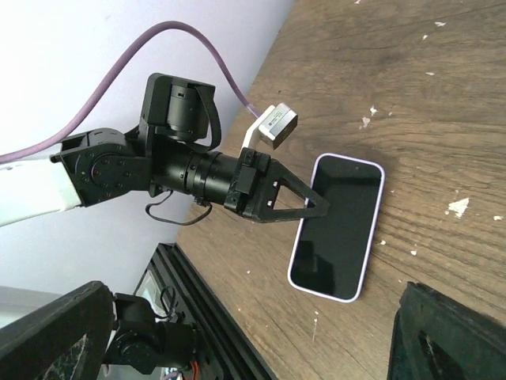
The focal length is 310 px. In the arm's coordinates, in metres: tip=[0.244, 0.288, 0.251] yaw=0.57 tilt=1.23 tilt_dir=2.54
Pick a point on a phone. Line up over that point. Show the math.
Phone: pixel (327, 265)
Where the gripper would land: (494, 366)
Gap right in the image ~ -0.118 m
Gap up in the image ~ 0.105 m
Image right, in the arm's axes = (cos(yaw), sin(yaw)) = (cos(0.57), sin(0.57)) = (0.842, 0.540)
Image up, in the arm's axes = (-sin(yaw), cos(yaw)) = (-0.540, 0.842)
Move = gap right * image right + gap up * image up = -0.118 * (0.842, 0.540) + 0.105 * (-0.540, 0.842) = (-0.156, 0.025) m
New position = tip + move = (0.244, 0.288) + (-0.156, 0.025) = (0.088, 0.313) m
Length of the move = sqrt((-0.156)**2 + 0.025**2) = 0.158 m
Lined up before the move (within 0.02 m)? 0.158 >= 0.02, so no
